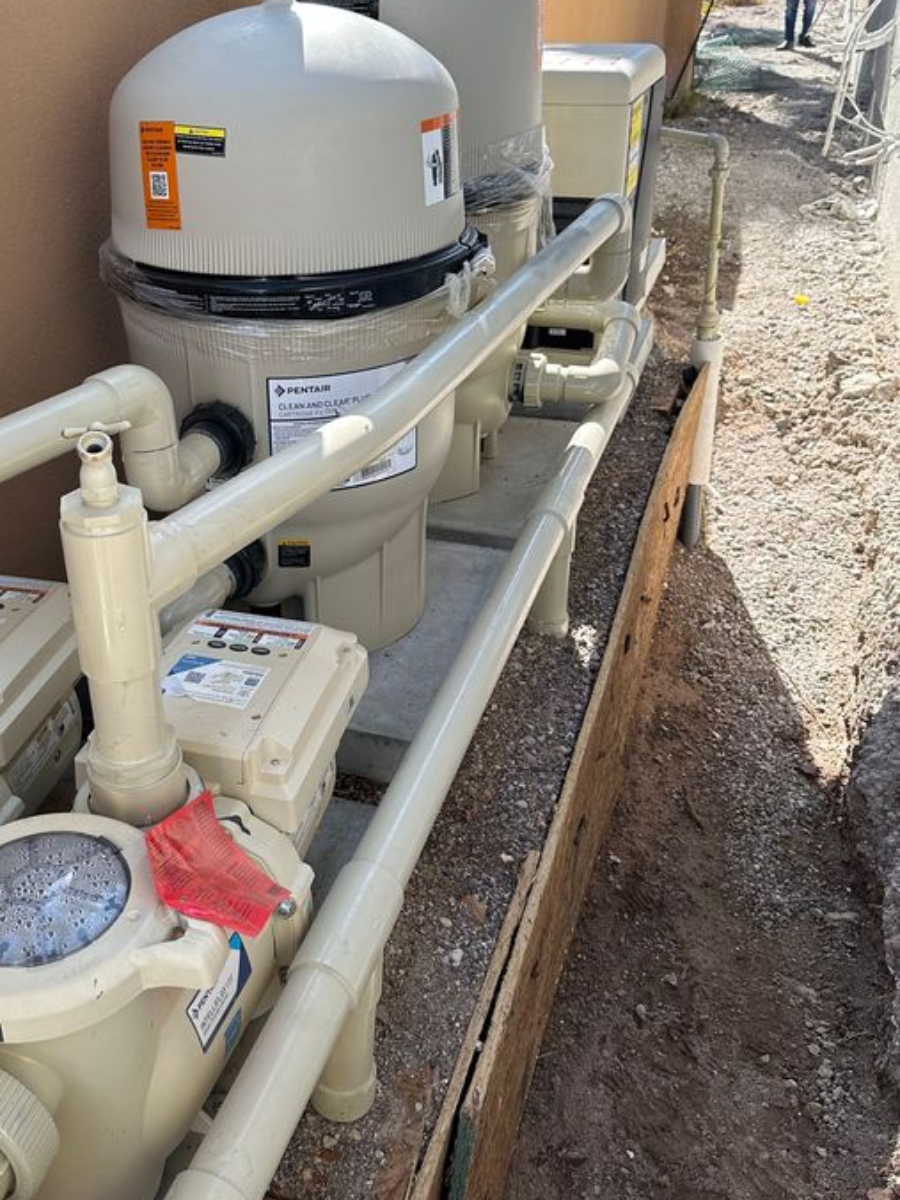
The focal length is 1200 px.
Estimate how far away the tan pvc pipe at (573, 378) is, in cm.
330.5
